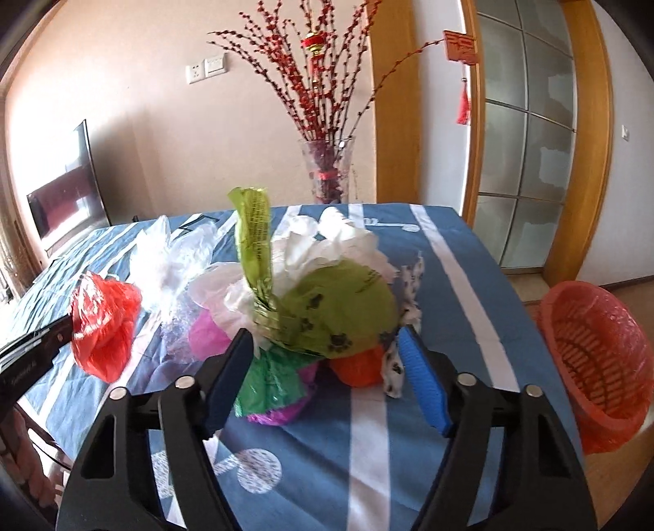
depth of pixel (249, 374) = 0.149 m.
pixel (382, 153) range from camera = 0.797 m.
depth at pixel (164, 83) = 0.657 m.
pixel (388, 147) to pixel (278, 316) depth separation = 0.627 m.
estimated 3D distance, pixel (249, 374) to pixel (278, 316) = 0.045 m.
